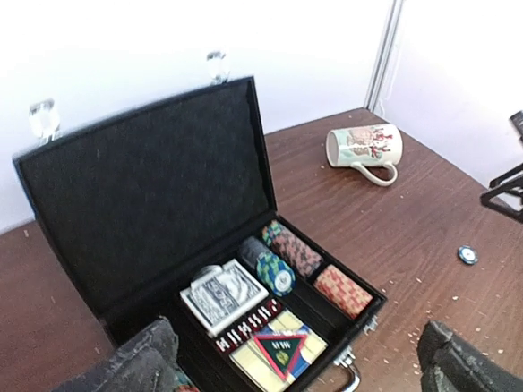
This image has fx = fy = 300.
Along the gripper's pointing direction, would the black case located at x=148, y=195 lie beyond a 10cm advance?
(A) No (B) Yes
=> (B)
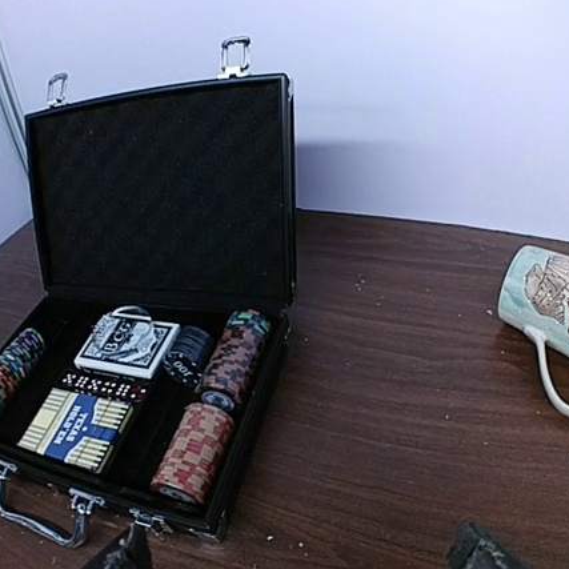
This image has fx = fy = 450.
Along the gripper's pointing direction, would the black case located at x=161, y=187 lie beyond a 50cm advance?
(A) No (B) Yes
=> (A)
